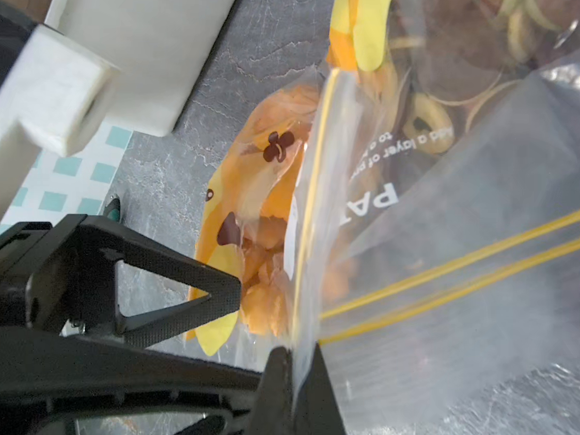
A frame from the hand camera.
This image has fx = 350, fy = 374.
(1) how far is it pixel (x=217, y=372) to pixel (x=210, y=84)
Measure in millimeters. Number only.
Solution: 279
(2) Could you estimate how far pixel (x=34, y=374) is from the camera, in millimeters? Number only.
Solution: 90
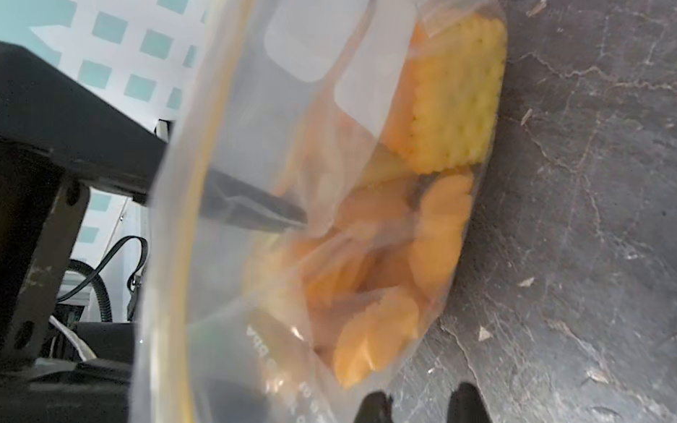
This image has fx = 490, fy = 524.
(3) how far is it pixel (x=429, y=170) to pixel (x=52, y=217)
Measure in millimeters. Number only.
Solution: 112
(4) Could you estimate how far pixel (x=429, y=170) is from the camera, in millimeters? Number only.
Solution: 164
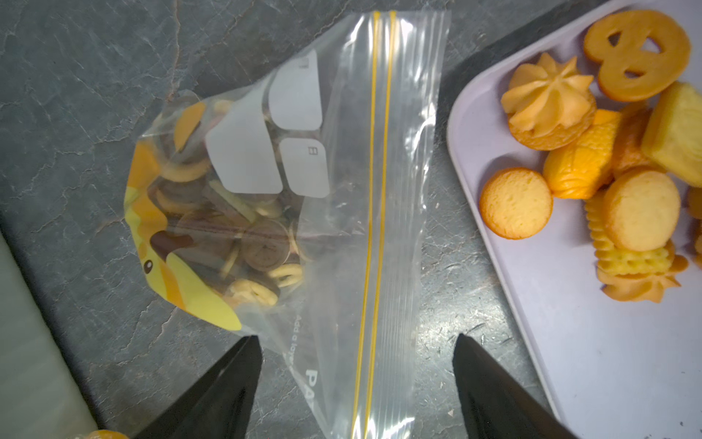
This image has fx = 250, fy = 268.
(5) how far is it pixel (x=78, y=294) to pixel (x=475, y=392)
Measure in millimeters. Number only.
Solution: 328
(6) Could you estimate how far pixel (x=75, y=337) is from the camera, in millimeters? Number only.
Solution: 236
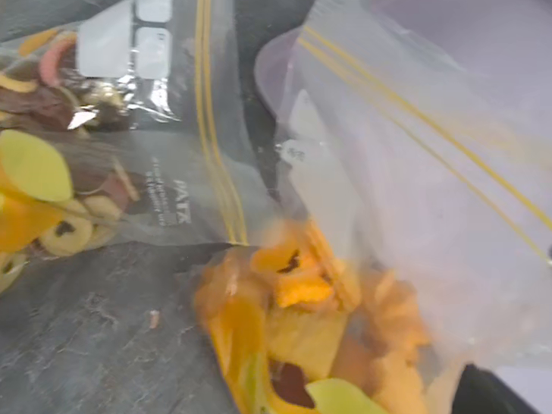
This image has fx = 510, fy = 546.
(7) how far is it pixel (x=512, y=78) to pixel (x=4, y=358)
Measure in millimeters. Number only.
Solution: 384
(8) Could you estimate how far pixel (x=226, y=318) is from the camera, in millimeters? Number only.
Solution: 257
